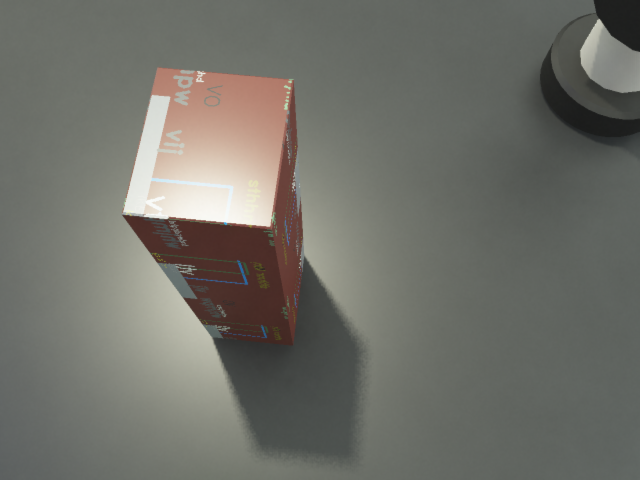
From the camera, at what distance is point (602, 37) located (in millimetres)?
465

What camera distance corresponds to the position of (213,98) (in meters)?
0.264

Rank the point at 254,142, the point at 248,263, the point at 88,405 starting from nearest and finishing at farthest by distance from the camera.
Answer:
1. the point at 254,142
2. the point at 248,263
3. the point at 88,405

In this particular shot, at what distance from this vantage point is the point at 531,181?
50.0 cm

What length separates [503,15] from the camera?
0.562 metres

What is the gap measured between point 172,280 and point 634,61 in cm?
37.2

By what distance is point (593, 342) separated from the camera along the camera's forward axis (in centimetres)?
45.2

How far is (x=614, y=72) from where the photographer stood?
0.474 metres

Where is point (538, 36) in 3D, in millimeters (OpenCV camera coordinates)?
(197, -183, 554)

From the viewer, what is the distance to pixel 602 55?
47.2 centimetres

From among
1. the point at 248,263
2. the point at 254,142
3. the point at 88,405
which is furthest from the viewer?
the point at 88,405

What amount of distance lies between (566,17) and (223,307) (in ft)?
1.380

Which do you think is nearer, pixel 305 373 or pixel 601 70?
pixel 305 373

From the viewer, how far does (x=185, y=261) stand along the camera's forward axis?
292mm

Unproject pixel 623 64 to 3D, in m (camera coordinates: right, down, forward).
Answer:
(0.228, -0.132, 0.463)

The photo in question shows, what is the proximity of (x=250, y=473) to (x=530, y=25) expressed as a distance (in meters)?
0.448

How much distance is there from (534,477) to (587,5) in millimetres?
418

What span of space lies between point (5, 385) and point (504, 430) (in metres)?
0.354

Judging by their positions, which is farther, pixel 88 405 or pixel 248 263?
pixel 88 405

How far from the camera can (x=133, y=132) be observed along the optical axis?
1.693ft

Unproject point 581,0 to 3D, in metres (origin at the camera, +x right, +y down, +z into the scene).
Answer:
(0.242, -0.221, 0.569)

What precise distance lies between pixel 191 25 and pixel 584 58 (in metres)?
0.338
